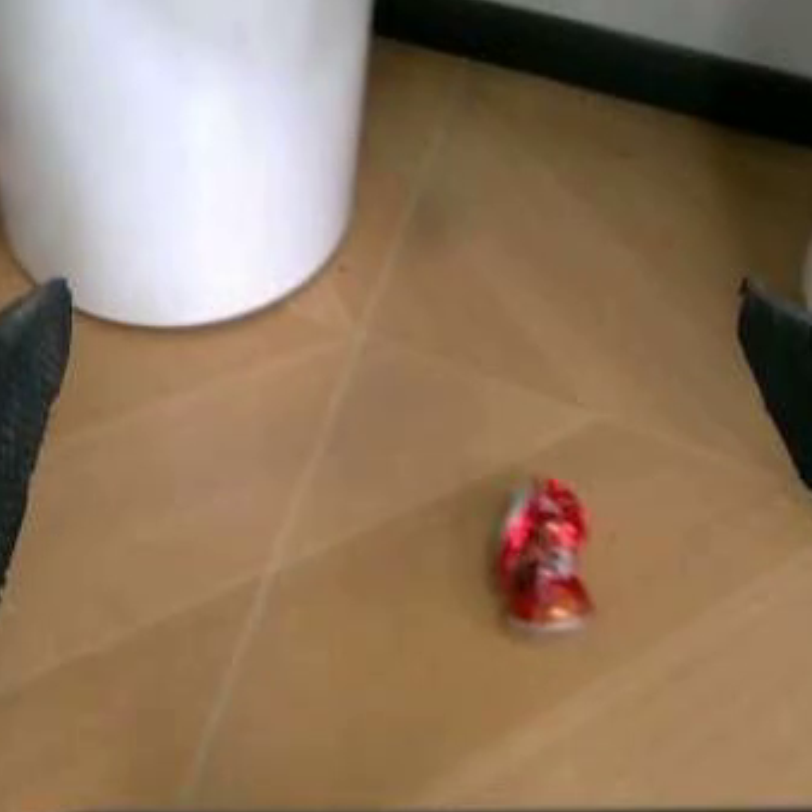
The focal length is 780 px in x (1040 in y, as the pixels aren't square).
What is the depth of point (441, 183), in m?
0.830
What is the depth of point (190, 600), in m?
0.523
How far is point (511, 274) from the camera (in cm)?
74.5
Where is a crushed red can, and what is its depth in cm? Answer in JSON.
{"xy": [544, 532], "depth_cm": 50.0}
